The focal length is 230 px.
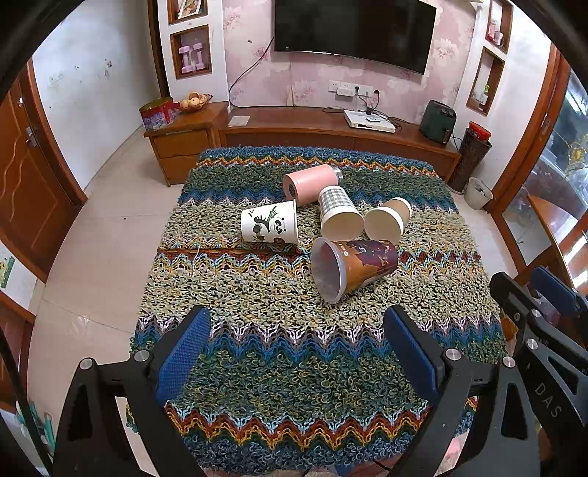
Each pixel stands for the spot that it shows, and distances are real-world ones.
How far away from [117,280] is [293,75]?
178.2cm

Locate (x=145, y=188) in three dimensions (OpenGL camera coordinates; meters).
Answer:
(-1.166, 0.450, -1.447)

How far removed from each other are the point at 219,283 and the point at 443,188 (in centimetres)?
59.2

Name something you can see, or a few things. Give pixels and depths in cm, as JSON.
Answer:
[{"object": "wooden TV cabinet", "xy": [330, 135], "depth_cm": 128.5}, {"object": "panda cup", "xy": [270, 223], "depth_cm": 33.7}, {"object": "knitted cloth", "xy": [257, 330], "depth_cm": 30.1}, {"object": "checked cup", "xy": [336, 213], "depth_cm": 33.8}, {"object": "brown-sleeved white cup", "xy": [387, 219], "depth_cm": 34.9}, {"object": "pink tumbler", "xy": [312, 182], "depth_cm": 39.9}]

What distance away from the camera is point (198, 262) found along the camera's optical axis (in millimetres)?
362

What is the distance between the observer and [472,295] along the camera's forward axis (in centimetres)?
32.9

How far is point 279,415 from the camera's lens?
9.07 inches

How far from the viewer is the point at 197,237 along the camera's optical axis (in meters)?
0.389

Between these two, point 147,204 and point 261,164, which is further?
point 147,204

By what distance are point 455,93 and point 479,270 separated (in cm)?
184.9

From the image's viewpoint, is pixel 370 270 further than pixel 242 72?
No

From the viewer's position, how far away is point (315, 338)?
0.972 ft

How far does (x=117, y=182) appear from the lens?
1505mm

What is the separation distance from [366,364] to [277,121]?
4.735ft

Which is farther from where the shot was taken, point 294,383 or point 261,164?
point 261,164

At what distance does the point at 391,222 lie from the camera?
346 millimetres

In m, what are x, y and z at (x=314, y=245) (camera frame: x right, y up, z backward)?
(0.029, 0.000, -0.327)

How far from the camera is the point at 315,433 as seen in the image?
21.6 centimetres
